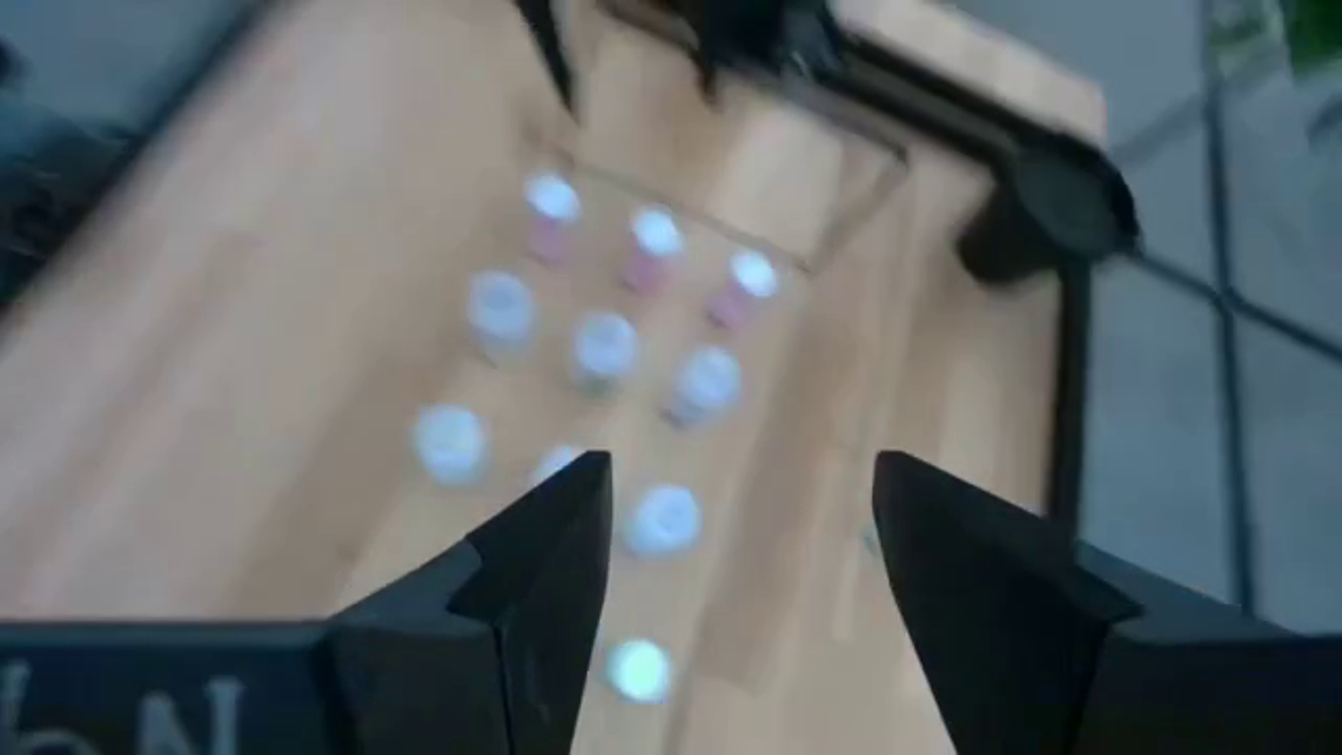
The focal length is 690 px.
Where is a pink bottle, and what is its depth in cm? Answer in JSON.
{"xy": [659, 244], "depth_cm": 42.8}
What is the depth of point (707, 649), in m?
0.449
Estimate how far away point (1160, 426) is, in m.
1.857
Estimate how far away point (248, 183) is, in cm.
48.2
